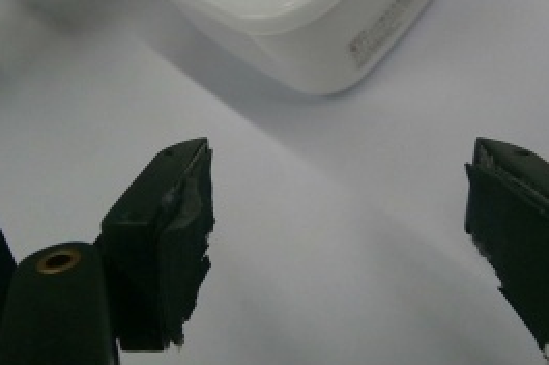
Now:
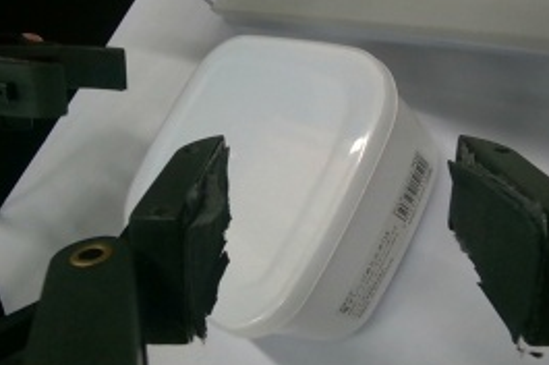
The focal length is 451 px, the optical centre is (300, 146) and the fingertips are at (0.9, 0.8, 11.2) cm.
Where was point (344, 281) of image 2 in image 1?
[360, 18]
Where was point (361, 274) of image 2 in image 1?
[375, 19]
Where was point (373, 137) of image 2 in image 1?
out of view
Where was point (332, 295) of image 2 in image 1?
[350, 24]
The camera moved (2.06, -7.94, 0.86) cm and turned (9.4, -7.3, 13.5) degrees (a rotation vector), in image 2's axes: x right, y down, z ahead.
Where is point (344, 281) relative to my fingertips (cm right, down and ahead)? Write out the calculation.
Same point in image 1: (360, 18)
Lens distortion: small
With the camera's turn undone = (360, 18) rotated by (-9.4, 7.3, -13.5) degrees = (393, 76)
Shift in y = 76 - 281 = -205 px
Pixels from centre = 76 - 146 = -70 px
Depth = (focal length * move down - pixels from centre * move ahead) / shift = (451 * (-7.94) - (-70) * 0.86) / (-205) = (-3580.94 - (-60.2)) / (-205) = -3520.74 / (-205) = 17.2 cm
Right of the camera = (x - centre x) * depth / focal length = (344 - 300) * 17.2 / 451 = 1.7 cm
Down from the camera = (y - centre y) * depth / focal length = (281 - 146) * 17.2 / 451 = 5.1 cm
From the fingertips = (right, down, depth) - fingertips = (1.7, 5.1, 17.2) - (0.9, 0.8, 11.2) = (0.8, 4.3, 6.0) cm
Would the fingertips close on that exact spot? no
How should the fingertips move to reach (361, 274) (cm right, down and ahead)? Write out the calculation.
Same point in image 1: (375, 19)
Lens distortion: small
With the camera's turn undone = (375, 19) rotated by (-9.4, 7.3, -13.5) degrees = (408, 73)
Shift in y = 73 - 274 = -201 px
Pixels from centre = 73 - 146 = -73 px
Depth = (focal length * move down - pixels from centre * move ahead) / shift = (451 * (-7.94) - (-73) * 0.86) / (-201) = (-3580.94 - (-62.78)) / (-201) = -3518.16 / (-201) = 17.5 cm
Right of the camera = (x - centre x) * depth / focal length = (361 - 300) * 17.5 / 451 = 2.4 cm
Down from the camera = (y - centre y) * depth / focal length = (274 - 146) * 17.5 / 451 = 5.0 cm
From the fingertips = (right, down, depth) - fingertips = (2.4, 5.0, 17.5) - (0.9, 0.8, 11.2) = (1.5, 4.2, 6.3) cm
Would the fingertips close on that exact spot? no
